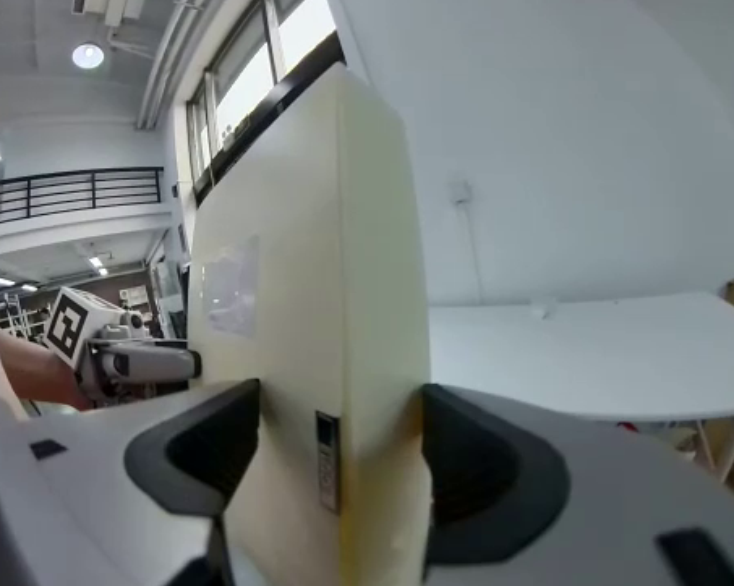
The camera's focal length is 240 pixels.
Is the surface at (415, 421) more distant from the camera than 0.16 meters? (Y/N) N
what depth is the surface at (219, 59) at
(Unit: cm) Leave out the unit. 229.4
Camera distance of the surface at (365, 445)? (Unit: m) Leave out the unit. 0.072
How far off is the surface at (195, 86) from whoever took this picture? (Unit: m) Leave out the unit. 2.640
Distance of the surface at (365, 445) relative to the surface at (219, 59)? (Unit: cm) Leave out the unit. 471.0
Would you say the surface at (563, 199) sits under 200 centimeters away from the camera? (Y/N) Y
